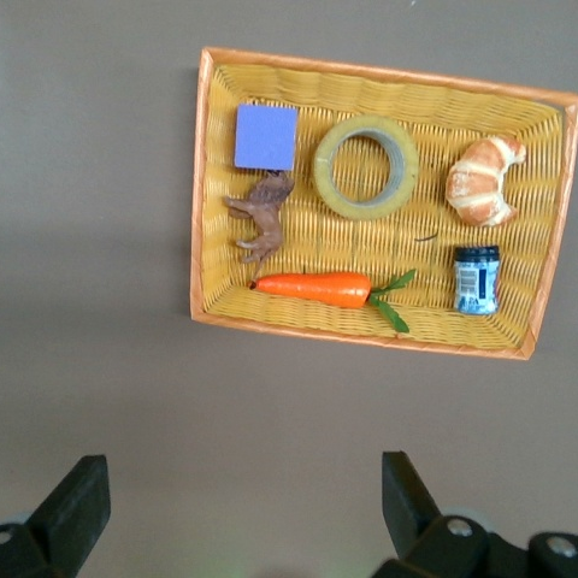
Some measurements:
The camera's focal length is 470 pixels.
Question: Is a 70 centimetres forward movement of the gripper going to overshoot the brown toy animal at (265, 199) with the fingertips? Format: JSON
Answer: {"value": true}

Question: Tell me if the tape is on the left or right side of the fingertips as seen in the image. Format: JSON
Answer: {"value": "right"}

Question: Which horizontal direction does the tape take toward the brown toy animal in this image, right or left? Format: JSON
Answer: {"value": "left"}

